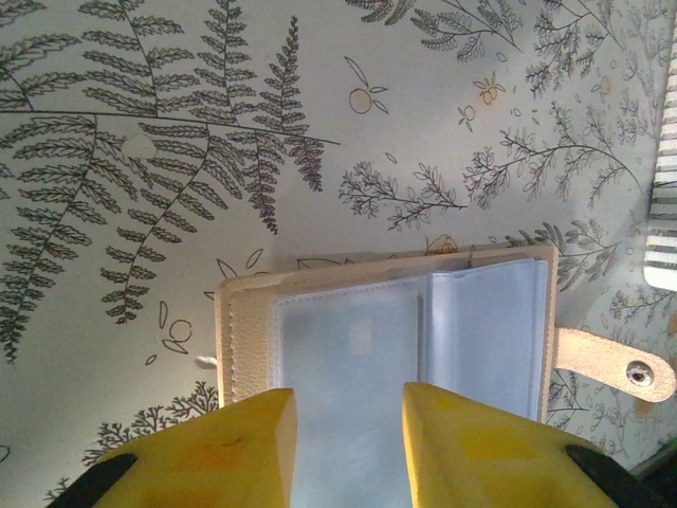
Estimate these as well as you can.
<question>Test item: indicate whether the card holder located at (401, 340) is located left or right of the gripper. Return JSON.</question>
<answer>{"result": "right"}</answer>
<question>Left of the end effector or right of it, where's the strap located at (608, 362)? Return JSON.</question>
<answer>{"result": "right"}</answer>
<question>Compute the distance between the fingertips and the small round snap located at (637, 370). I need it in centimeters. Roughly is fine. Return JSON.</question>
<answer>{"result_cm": 16}</answer>
